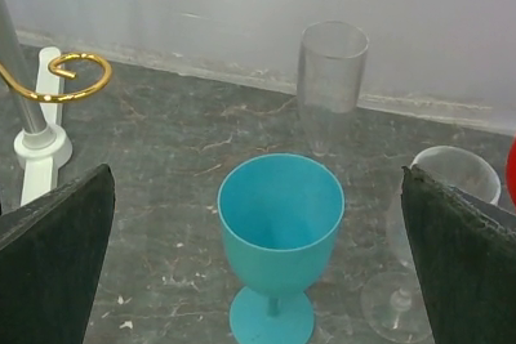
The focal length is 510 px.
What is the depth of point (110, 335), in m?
0.426
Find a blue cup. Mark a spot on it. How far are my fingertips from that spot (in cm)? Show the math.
Where the fingertips would meet: pixel (255, 179), depth ≈ 14.9 cm
Blue cup: pixel (280, 199), depth ≈ 38.3 cm
Forward = object depth - fingertip depth = 38.3 - 14.9 = 23.4 cm
Right of the fingertips ≈ 1.6 cm
Down from the fingertips ≈ 4.1 cm
Distance = sqrt(forward^2 + right^2 + down^2) = sqrt(23.4^2 + 1.6^2 + 4.1^2) = 23.8 cm
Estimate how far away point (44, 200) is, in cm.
11.3
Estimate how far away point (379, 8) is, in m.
0.576
